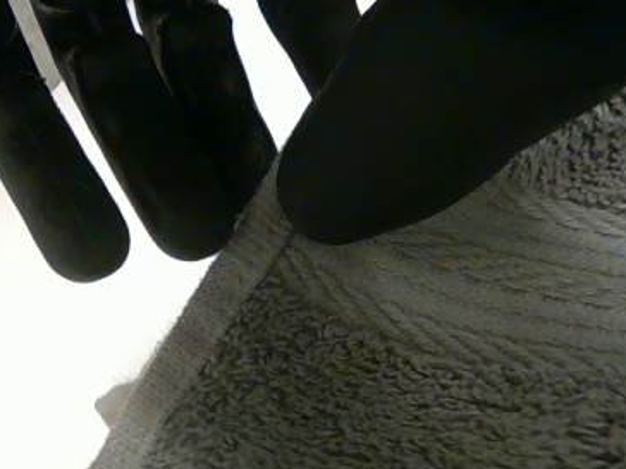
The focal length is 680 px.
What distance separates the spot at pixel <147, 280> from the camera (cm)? Around 37.4 centimeters
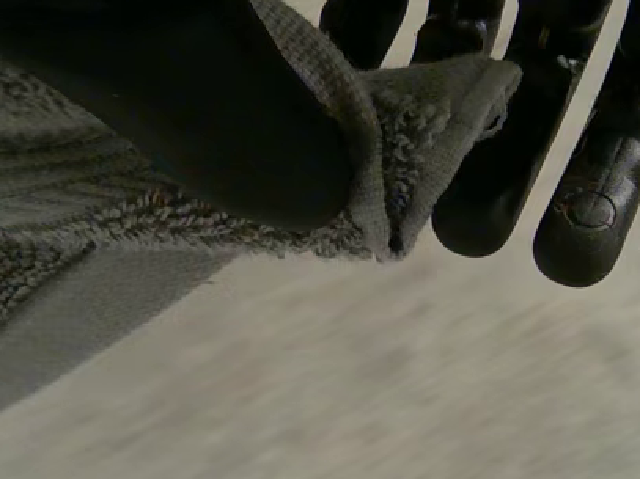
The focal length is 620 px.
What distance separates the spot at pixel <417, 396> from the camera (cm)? Around 52.8 centimeters
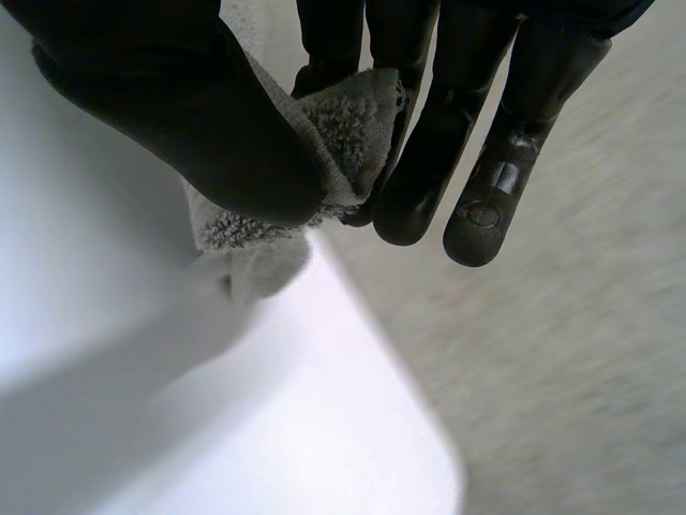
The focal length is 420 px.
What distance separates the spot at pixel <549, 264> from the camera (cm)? Around 54.1 centimeters
